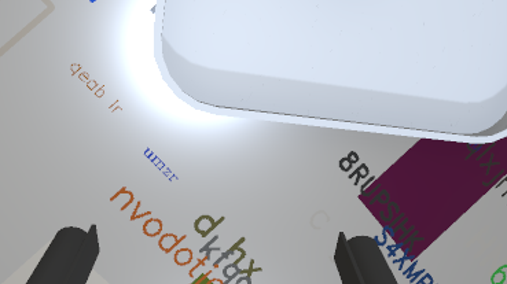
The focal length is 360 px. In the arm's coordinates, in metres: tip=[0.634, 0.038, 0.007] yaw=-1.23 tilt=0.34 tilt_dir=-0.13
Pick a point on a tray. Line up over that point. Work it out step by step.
Tray: at (418, 3)
Where the gripper would land: (195, 169)
Error right in the image ≈ 0.131 m
Error up in the image ≈ 0.103 m
Image right, in the arm's axes = (cos(yaw), sin(yaw)) = (cos(-1.23), sin(-1.23)) = (0.334, -0.942)
Image up, in the arm's axes = (-sin(yaw), cos(yaw)) = (0.942, 0.334)
Move = error right × image right + error up × image up = 0.131 × (0.334, -0.942) + 0.103 × (0.942, 0.334) = (0.141, -0.089) m
New position = tip + move = (0.634, 0.038) + (0.141, -0.089) = (0.775, -0.051) m
Distance to move = √(0.141² + (-0.089)²) = 0.167 m
Already lined up (within 0.02 m)? 0.167 ≥ 0.02, so no
